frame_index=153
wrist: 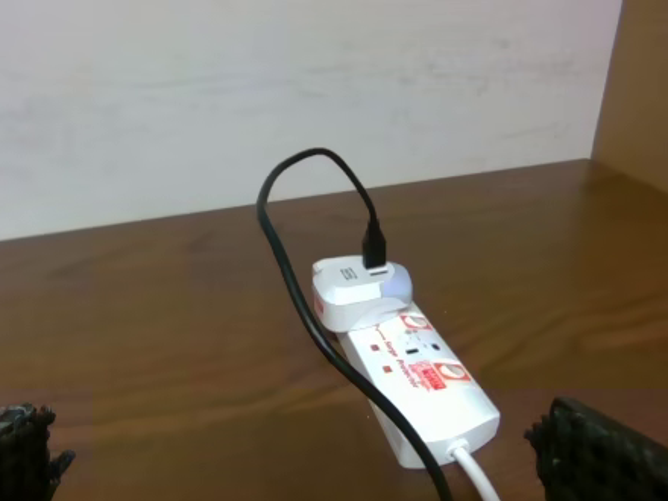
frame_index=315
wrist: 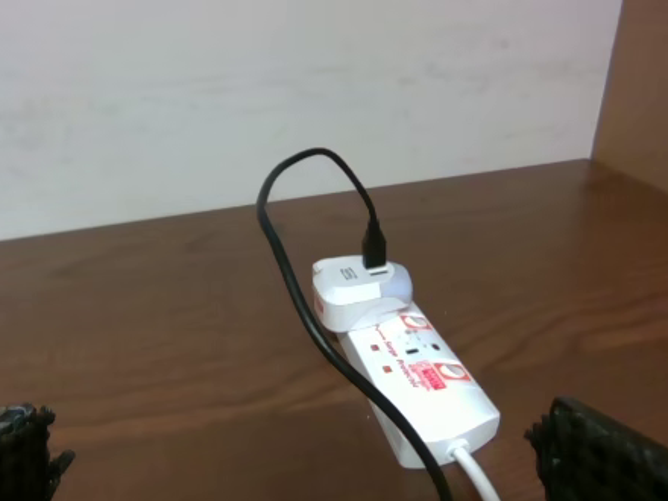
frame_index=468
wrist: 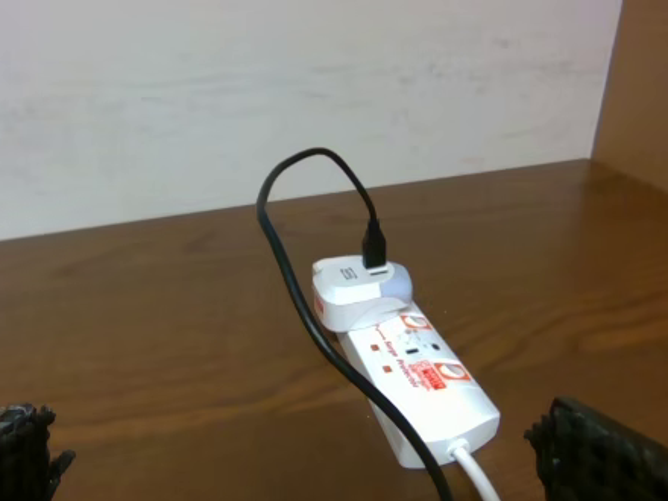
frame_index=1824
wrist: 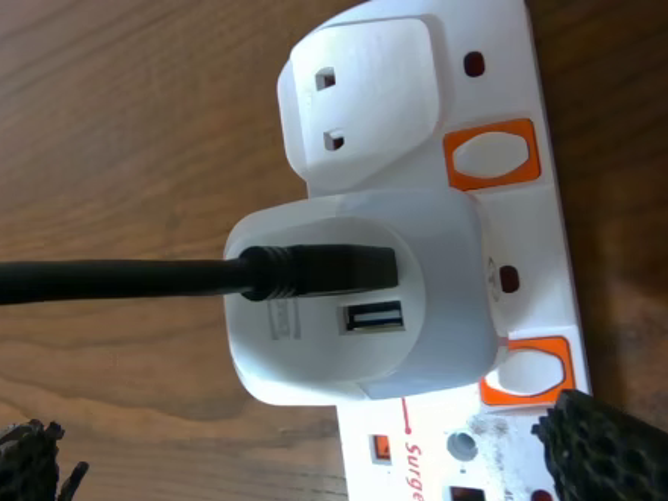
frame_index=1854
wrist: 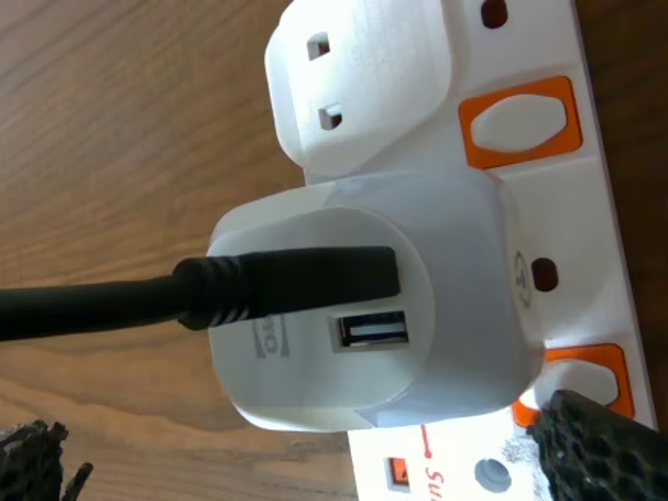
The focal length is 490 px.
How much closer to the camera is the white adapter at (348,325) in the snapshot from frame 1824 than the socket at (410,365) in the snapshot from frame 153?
21 cm
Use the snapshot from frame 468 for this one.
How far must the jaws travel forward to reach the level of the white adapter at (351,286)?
about 23 cm
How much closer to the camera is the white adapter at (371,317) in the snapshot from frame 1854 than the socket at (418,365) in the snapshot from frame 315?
23 cm
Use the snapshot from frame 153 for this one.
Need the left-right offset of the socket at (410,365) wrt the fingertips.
8 cm right
